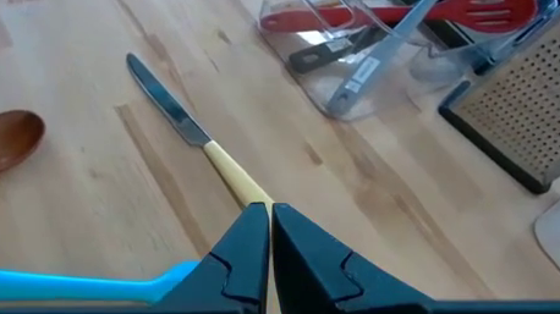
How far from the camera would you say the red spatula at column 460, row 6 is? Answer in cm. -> About 41.1 centimeters.
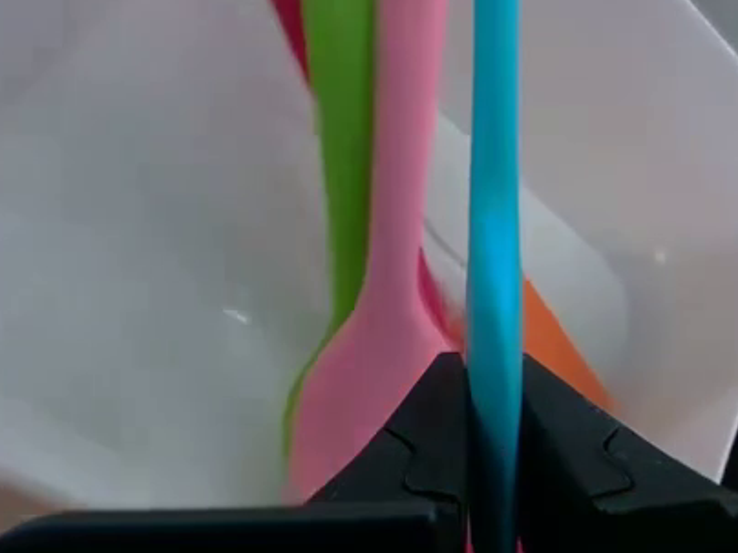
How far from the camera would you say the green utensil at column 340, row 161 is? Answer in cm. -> About 11.0 centimeters.
